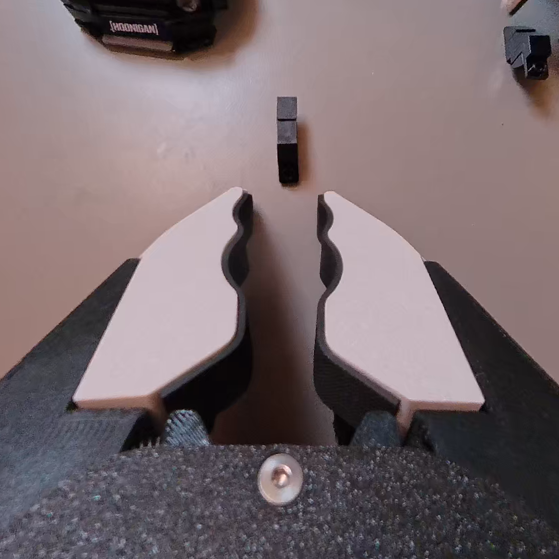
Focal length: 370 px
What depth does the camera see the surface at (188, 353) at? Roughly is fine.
Roughly 7 centimetres
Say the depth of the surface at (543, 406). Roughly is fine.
Roughly 7 centimetres
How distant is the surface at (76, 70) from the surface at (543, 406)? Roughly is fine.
Roughly 20 centimetres
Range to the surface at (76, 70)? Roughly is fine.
Roughly 16 centimetres
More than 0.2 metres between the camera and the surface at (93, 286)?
No
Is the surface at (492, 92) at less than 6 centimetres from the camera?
No
